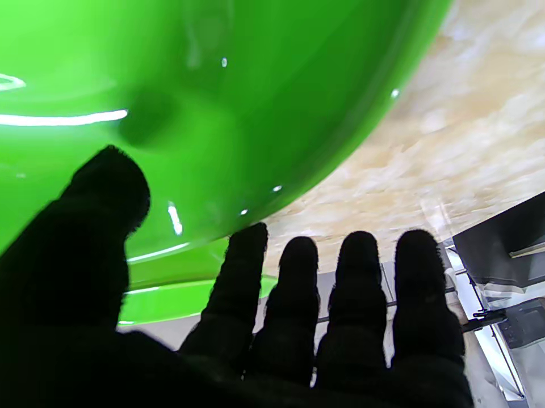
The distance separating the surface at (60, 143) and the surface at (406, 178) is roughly 22.2 centimetres.
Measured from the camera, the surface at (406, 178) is 24.2 centimetres away.
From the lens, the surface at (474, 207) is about 36.3 centimetres away.
